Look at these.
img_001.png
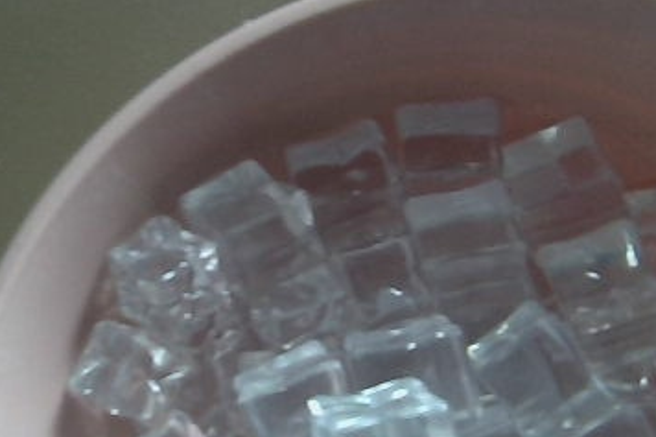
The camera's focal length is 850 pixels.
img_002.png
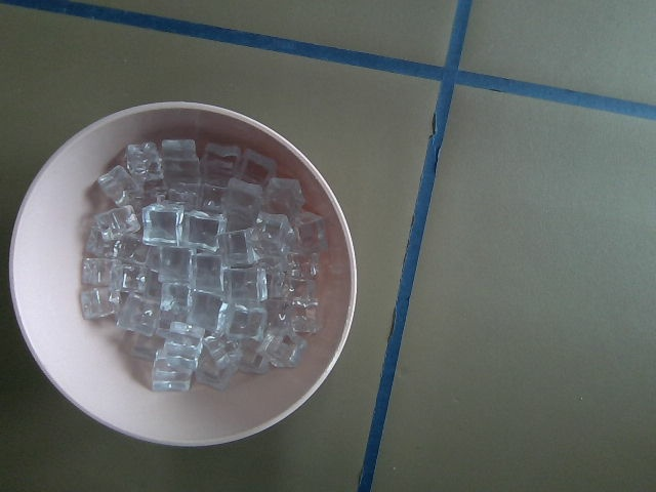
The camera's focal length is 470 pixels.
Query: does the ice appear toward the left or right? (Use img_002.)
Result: left
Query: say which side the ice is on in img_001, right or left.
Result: right
